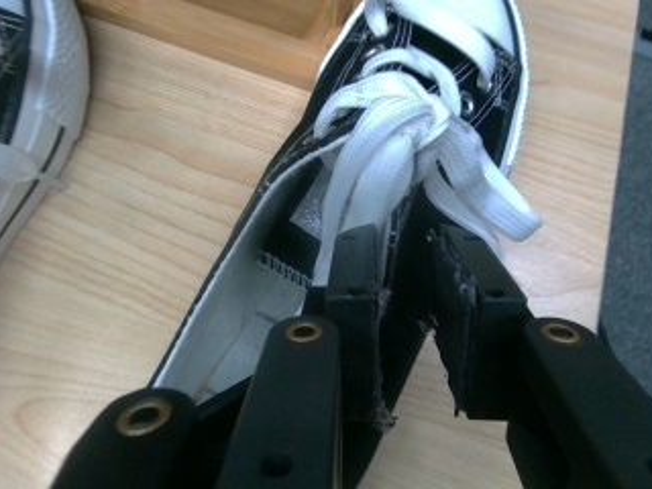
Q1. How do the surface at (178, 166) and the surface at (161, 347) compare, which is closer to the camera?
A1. The surface at (161, 347)

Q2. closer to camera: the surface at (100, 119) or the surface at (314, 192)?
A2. The surface at (314, 192)

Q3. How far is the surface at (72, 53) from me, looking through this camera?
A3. About 7.7 inches

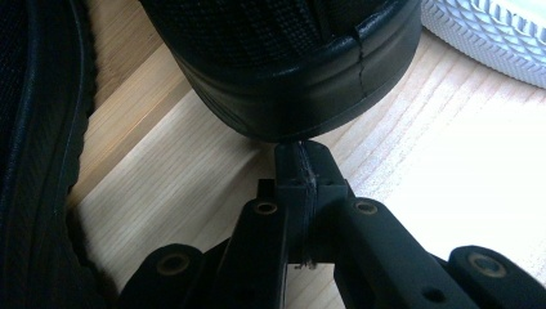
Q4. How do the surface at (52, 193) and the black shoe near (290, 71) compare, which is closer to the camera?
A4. The black shoe near (290, 71)

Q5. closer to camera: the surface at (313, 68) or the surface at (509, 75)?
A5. The surface at (313, 68)

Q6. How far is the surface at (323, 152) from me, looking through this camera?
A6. About 3.6 inches

